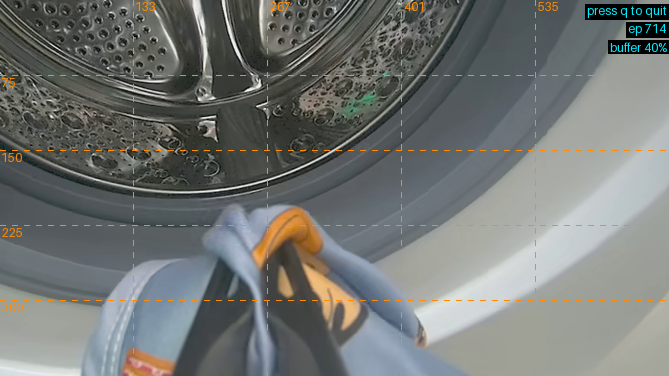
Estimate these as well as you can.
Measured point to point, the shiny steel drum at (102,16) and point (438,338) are 0.410 meters apart.
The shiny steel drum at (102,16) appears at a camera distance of 0.418 meters.
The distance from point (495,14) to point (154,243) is 0.198 meters.
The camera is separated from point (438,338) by 0.281 meters.
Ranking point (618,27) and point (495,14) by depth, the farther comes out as point (495,14).
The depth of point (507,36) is 0.215 meters.
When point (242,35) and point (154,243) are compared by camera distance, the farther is point (242,35).
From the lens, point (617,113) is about 0.223 meters away.
